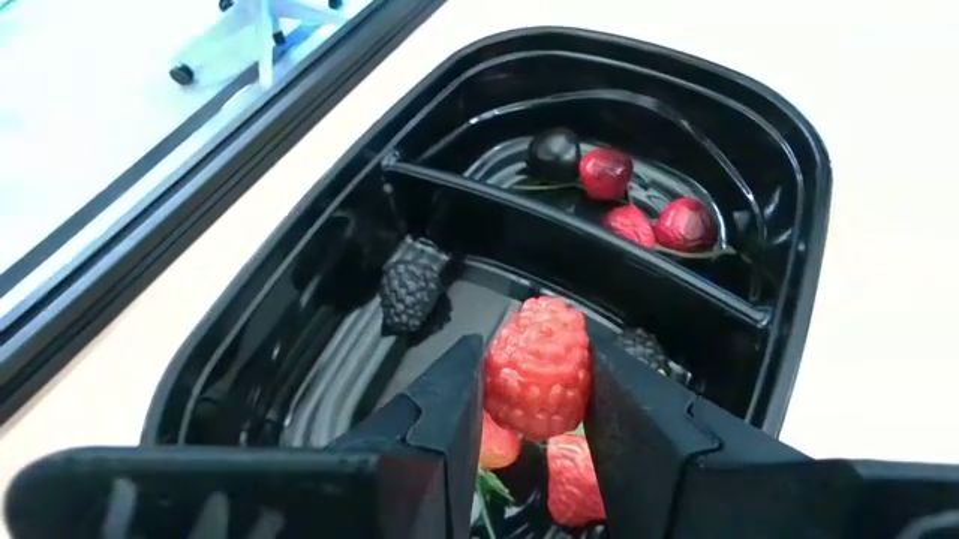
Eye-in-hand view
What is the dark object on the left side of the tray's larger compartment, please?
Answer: A blackberry
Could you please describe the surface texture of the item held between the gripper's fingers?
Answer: Bumpy, with small rounded bumps
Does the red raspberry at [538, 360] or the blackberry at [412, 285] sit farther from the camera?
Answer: I think the blackberry.
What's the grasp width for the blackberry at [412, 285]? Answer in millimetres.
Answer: roughly 22 mm
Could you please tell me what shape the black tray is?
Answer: The tray is a long rectangle with rounded corners.
